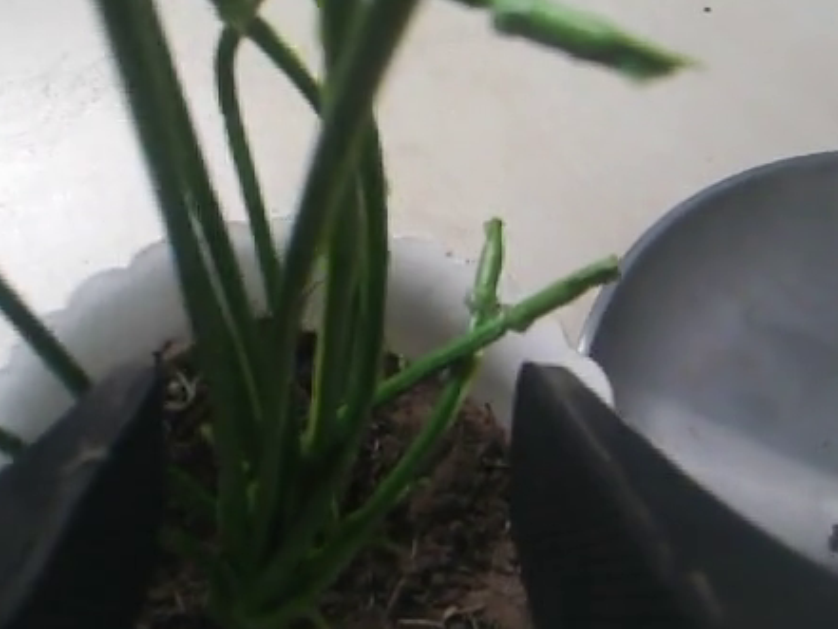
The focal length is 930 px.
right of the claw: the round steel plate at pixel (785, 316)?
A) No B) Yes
B
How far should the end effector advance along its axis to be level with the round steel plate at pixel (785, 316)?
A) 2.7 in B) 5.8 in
B
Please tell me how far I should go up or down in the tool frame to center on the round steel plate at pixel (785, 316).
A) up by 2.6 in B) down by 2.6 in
B
